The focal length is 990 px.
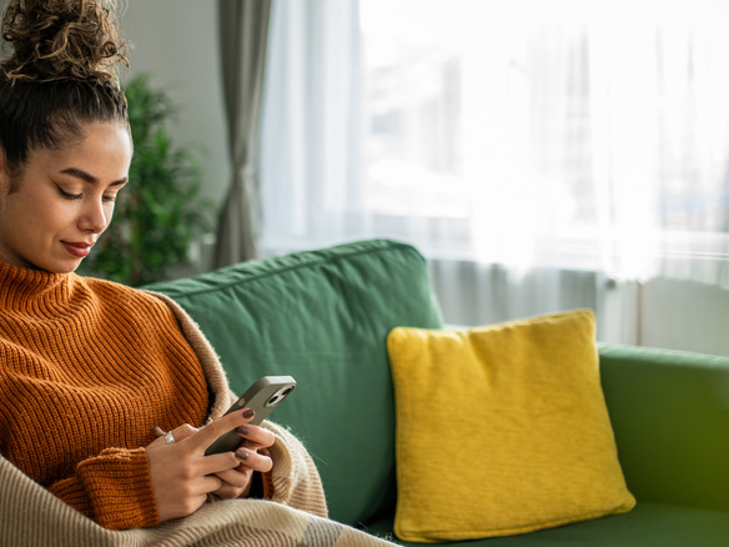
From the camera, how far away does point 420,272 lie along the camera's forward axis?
218 centimetres

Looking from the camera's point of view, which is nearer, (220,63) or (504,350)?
(504,350)

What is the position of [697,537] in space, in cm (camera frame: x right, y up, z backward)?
(60, -48, -181)

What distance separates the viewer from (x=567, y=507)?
1.88 meters

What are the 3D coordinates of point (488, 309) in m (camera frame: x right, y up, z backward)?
(0.40, -0.11, -3.18)

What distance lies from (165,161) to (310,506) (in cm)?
247

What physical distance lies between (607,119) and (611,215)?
0.28m

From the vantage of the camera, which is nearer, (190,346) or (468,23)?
(190,346)

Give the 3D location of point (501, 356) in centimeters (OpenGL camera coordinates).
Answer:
(28, -17, -201)

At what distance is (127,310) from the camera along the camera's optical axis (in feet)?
4.78

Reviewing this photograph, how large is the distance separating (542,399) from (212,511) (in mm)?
902

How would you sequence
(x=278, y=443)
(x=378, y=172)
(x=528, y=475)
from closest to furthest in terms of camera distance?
(x=278, y=443), (x=528, y=475), (x=378, y=172)

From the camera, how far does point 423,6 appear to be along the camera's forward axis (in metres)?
3.23

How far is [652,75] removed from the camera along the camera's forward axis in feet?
9.24

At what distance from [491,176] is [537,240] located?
0.25 m

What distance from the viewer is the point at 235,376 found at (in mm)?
1684

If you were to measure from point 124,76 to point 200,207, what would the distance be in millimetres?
750

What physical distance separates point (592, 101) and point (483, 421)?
134 centimetres

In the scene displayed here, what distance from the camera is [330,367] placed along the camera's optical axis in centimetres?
187

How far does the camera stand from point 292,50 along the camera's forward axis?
3.56 meters

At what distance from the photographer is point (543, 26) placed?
3.01 meters

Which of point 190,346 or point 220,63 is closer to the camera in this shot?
point 190,346

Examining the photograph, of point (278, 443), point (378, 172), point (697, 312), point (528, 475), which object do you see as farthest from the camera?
point (378, 172)
